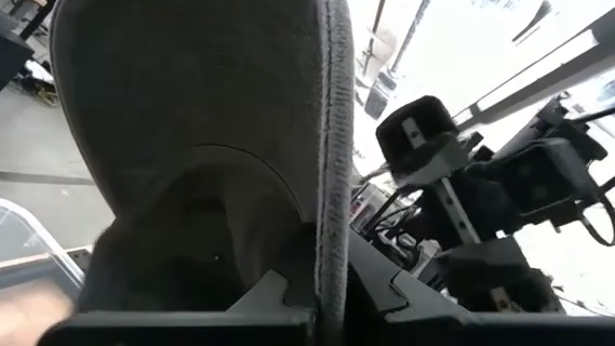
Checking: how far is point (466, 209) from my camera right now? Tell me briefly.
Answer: 266 mm, roughly.
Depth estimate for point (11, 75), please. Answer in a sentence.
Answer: That's 2959 mm.
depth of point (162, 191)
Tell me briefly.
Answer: Depth: 160 mm.
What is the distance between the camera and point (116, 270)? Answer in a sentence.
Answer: It's 139 mm away.
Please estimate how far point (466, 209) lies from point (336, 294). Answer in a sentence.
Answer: I'd say 230 mm.
